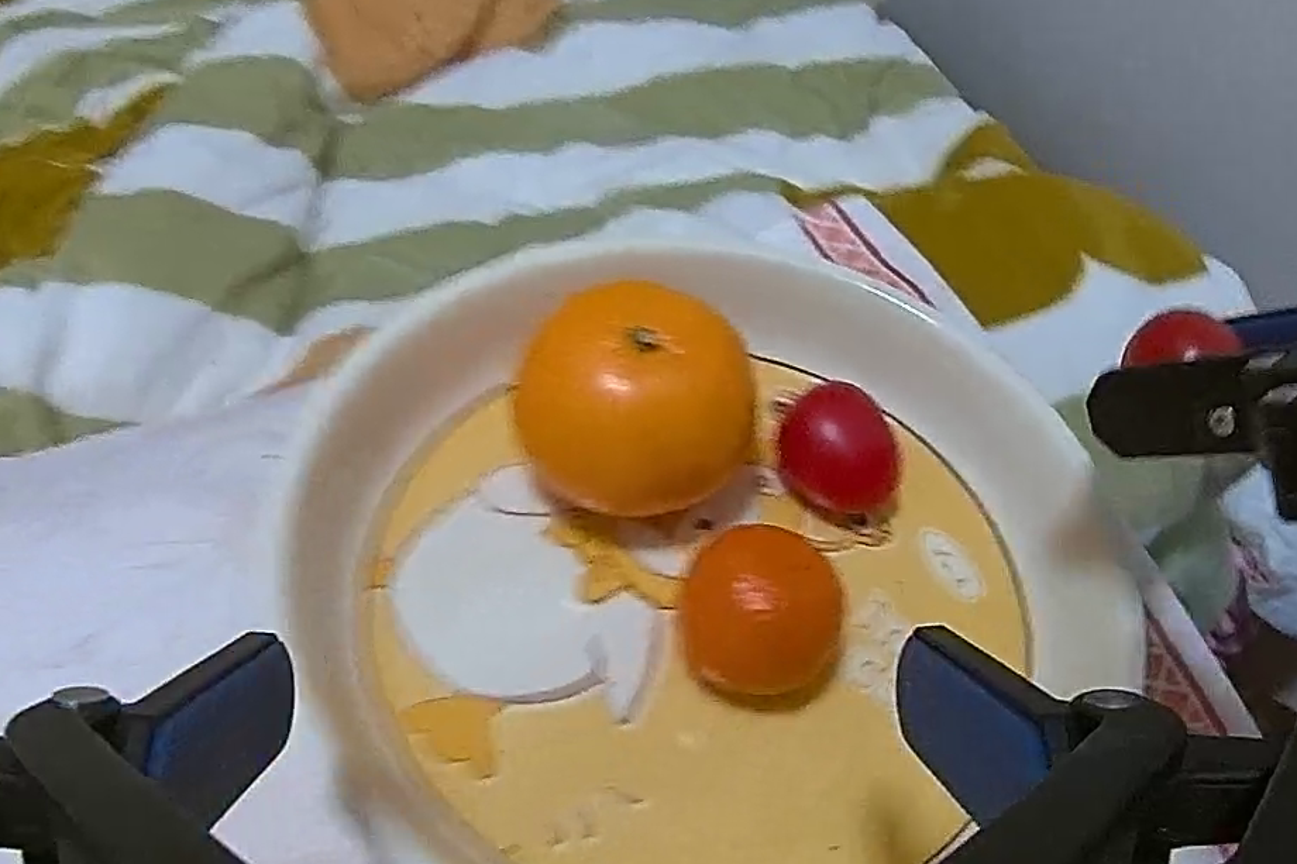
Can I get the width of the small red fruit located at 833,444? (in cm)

3.1

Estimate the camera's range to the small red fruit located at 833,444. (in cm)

25.8

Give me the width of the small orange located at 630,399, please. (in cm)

5.7

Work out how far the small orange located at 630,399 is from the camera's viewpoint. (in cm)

23.6

